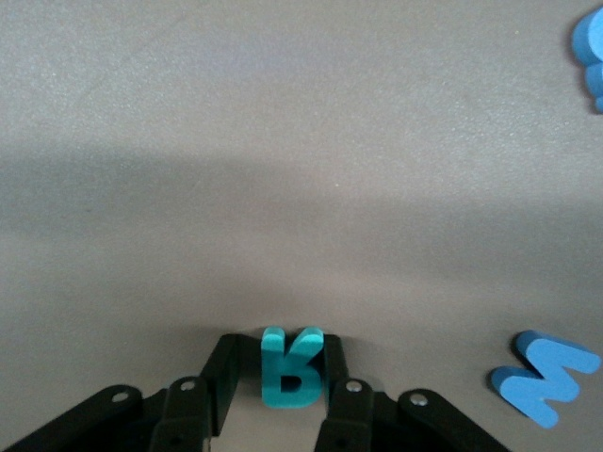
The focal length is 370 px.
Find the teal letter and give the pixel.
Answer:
[292, 368]
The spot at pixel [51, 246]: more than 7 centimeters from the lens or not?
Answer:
Yep
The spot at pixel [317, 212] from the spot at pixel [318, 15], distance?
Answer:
7.1 centimeters
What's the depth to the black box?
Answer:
I can't spot any black box.
